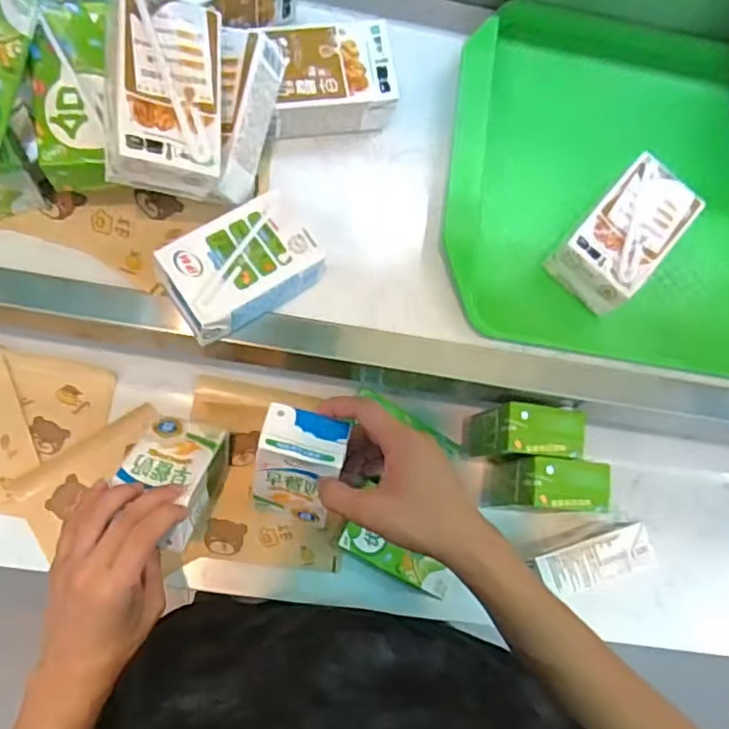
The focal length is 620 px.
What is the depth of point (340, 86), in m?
0.464
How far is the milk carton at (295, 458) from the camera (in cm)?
48.6
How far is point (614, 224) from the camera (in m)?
0.472
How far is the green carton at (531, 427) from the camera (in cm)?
54.0
